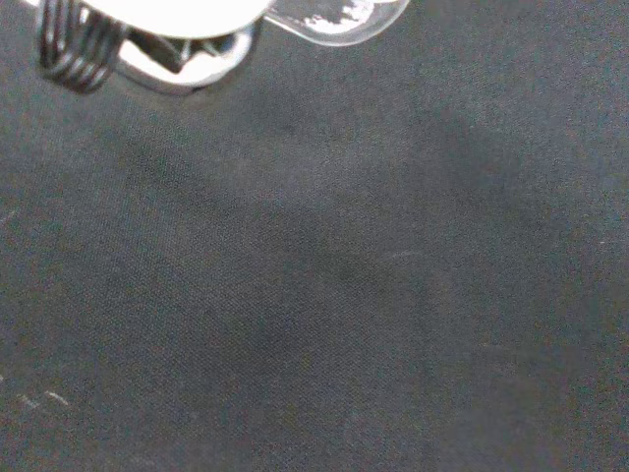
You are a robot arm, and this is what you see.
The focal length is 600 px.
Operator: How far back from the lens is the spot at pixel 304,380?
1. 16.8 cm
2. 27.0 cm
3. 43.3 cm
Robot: 1
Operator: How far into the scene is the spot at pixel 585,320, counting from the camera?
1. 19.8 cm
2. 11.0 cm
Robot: 1
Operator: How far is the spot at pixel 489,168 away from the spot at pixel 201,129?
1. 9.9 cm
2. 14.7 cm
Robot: 1
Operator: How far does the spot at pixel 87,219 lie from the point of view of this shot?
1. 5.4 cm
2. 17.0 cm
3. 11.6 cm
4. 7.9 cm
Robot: 2
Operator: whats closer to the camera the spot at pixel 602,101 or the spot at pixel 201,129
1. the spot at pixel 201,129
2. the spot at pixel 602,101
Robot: 1
